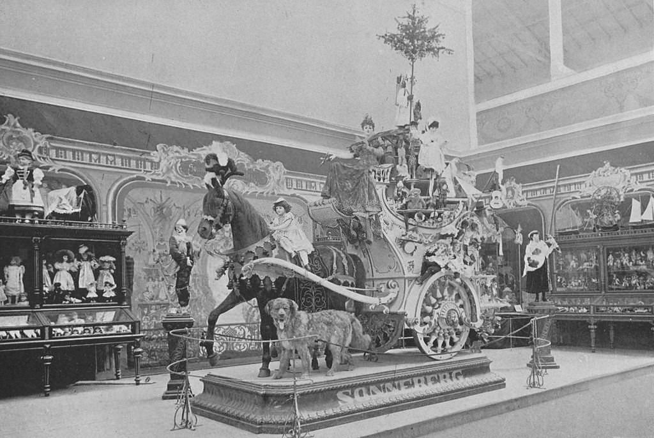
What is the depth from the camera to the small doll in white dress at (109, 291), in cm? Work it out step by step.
Edges: (108, 281), (108, 302)
Real size across the view ≈ 27.8 cm
Apparent size = 302 − 281 = 21 px
Focal length ≈ 590 px
Distance = focal length × real size ÷ apparent size = 590 × 27.8 ÷ 21 = 781.0 cm
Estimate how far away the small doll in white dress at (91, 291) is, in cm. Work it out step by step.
Edges: (93, 280), (93, 302)
Real size across the view ≈ 28.4 cm
Apparent size = 302 − 280 = 22 px
Distance = focal length × real size ÷ apparent size = 590 × 28.4 ÷ 22 = 761.6 cm
